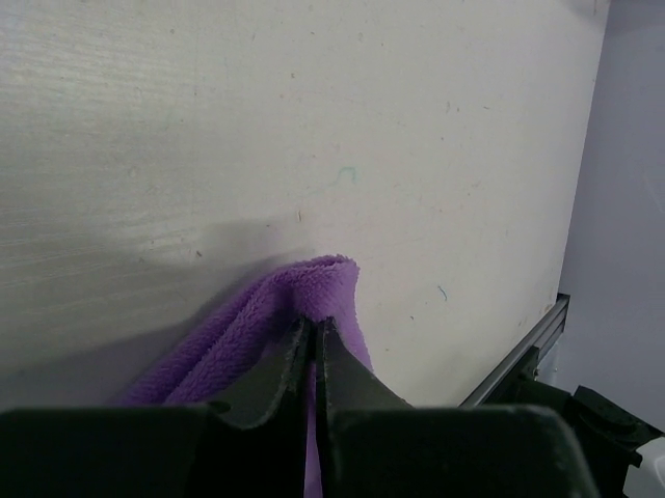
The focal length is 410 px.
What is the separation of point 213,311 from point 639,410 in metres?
0.805

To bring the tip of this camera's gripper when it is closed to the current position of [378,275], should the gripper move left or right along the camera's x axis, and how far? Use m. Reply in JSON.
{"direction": "right", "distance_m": 0.031}

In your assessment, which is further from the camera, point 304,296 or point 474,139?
point 474,139

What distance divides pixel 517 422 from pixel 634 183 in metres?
0.740

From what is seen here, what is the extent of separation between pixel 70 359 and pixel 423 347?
23.7 centimetres

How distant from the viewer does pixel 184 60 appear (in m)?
0.126

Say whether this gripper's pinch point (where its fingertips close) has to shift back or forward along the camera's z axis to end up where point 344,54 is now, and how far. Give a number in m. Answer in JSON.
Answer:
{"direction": "forward", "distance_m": 0.032}

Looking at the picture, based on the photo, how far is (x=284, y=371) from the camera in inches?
3.59

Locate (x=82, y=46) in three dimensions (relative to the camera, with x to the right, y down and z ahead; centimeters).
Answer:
(-6.7, -5.4, 10.5)

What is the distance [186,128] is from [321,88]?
2.63 inches

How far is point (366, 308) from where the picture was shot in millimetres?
233

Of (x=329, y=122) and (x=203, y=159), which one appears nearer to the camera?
(x=203, y=159)

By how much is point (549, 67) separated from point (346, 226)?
1.111ft

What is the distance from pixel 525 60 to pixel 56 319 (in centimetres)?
38.8

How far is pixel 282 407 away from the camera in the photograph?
0.071m

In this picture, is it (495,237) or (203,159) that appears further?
(495,237)

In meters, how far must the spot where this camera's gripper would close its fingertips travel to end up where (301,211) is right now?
0.053

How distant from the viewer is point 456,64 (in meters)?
0.259

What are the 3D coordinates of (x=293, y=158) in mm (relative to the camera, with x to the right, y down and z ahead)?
(-19, -39, 169)

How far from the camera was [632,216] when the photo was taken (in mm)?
627

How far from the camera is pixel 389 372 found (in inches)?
10.62

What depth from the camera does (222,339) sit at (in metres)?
0.140

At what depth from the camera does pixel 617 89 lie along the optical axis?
0.604 m

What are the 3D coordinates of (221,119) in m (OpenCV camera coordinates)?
(-0.041, -0.046, 0.140)

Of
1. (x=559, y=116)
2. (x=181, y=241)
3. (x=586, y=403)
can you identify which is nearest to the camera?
(x=181, y=241)

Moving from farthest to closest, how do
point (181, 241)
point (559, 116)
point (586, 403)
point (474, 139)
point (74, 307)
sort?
point (559, 116) > point (586, 403) > point (474, 139) > point (181, 241) > point (74, 307)

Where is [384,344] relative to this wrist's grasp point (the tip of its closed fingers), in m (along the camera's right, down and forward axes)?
(0.037, 0.035, 0.110)
